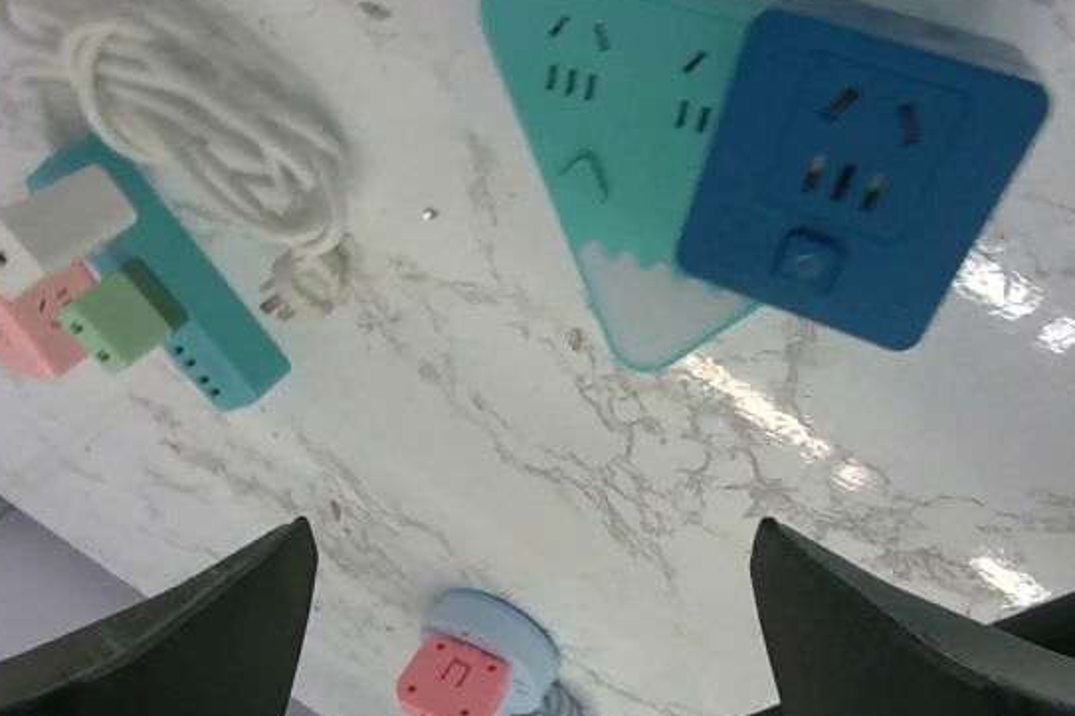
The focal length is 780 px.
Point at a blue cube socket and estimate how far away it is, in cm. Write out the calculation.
Position in the image: (876, 131)
Endpoints: (720, 120), (991, 210)
Apparent size = sqrt((991 - 720)^2 + (210 - 120)^2) = 286 px
True size ≈ 5.7 cm
Depth = focal length * true size / apparent size = 780 * 5.7 / 286 = 15.5 cm
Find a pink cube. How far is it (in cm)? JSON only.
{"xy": [22, 335], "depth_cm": 46.0}
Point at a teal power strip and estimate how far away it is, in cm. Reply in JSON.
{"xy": [220, 349], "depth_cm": 42.6}
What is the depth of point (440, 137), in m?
0.31
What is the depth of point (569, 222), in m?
0.26
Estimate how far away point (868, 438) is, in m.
0.31
